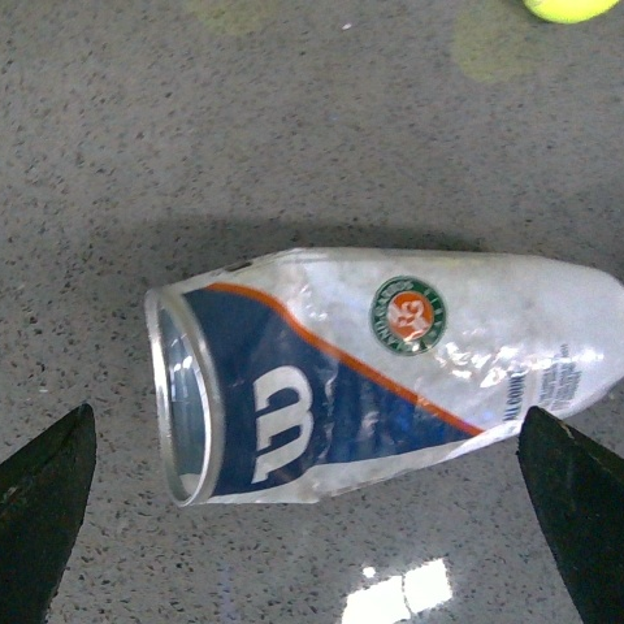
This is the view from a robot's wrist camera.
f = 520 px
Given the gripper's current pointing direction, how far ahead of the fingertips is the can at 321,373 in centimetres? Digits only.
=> 6.4
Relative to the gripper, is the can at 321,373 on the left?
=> No
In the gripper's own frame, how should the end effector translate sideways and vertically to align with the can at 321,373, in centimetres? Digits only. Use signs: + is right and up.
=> [1.3, -3.3]
